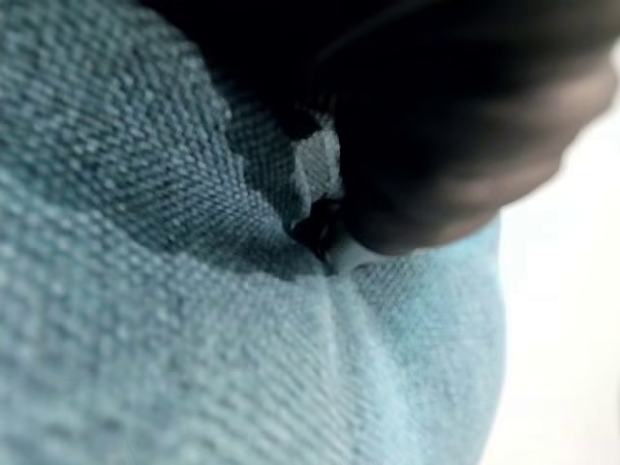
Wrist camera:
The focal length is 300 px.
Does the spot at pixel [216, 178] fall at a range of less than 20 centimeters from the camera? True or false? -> True
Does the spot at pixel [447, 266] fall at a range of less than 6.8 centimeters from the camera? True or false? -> False
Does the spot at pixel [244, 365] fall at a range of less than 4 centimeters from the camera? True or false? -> False
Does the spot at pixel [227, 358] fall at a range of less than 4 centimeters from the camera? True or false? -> False
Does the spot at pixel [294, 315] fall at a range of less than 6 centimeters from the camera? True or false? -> False
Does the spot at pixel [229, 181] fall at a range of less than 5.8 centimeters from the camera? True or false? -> False
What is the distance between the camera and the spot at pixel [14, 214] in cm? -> 4.7
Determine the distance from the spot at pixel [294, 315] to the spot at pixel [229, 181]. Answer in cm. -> 4.1
